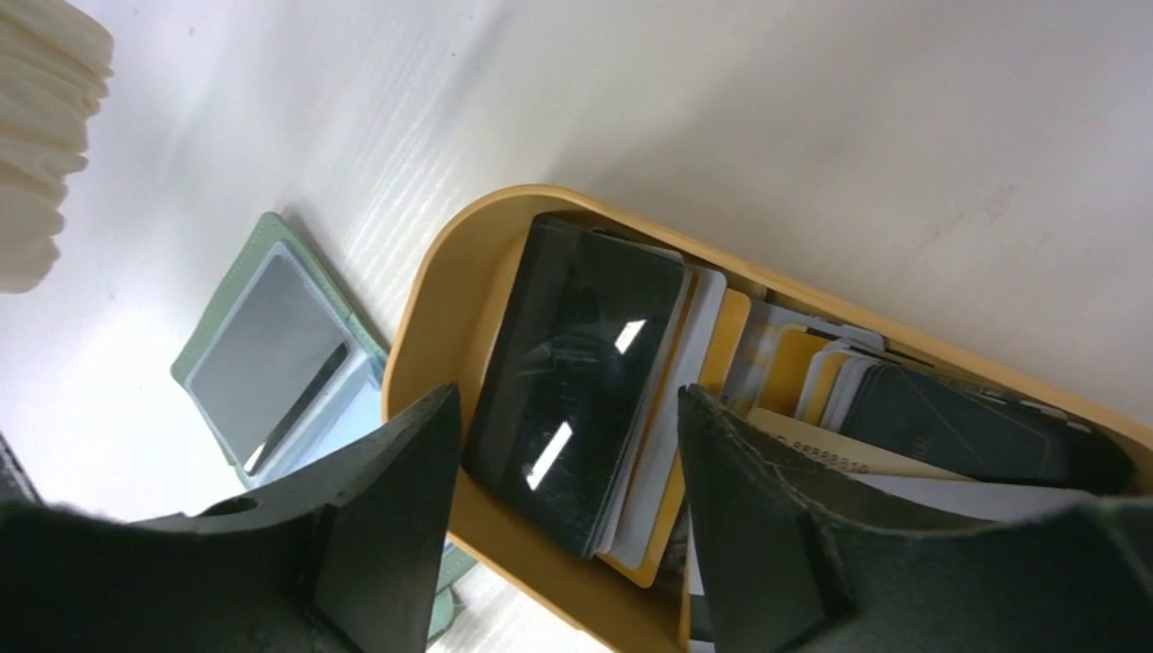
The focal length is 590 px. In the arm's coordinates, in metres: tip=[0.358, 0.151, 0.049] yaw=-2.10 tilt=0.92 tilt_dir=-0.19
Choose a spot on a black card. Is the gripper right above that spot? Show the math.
Black card: at (594, 298)
Spot straight below the gripper: (583, 388)
Offset right in the picture ≈ 0.002 m
Offset up in the picture ≈ 0.023 m
Picture right, in the arm's axes = (cos(yaw), sin(yaw)) = (cos(-2.10), sin(-2.10)) = (-0.505, -0.863)
Picture up, in the arm's axes = (-sin(yaw), cos(yaw)) = (0.863, -0.505)
Move = offset right · picture right + offset up · picture up = 0.002 · (-0.505, -0.863) + 0.023 · (0.863, -0.505) = (0.019, -0.013) m
Target = tip + move = (0.358, 0.151) + (0.019, -0.013) = (0.377, 0.138) m
Distance to move = √(0.019² + (-0.013)²) = 0.023 m
Lined up (within 0.02 m)? 0.023 ≥ 0.02, so no
